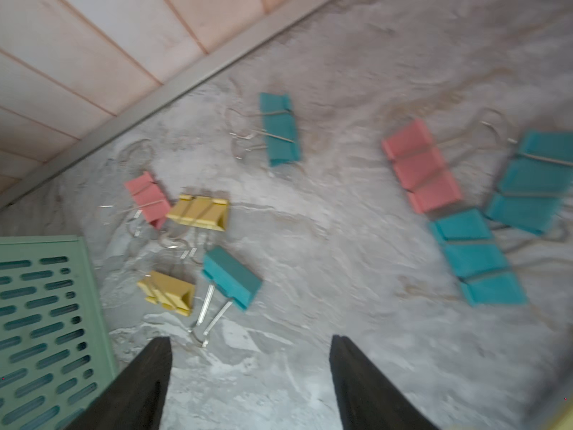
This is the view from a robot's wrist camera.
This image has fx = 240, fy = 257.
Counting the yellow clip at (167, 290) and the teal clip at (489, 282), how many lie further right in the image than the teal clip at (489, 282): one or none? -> None.
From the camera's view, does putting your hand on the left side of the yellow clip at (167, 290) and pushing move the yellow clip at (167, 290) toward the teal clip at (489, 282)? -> Yes.
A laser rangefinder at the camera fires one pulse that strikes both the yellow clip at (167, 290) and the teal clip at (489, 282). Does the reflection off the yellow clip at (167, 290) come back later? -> Yes.
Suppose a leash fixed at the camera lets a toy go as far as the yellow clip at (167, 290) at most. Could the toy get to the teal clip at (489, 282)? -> Yes.
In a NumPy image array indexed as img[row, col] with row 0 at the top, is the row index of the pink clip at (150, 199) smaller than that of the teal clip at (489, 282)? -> Yes.
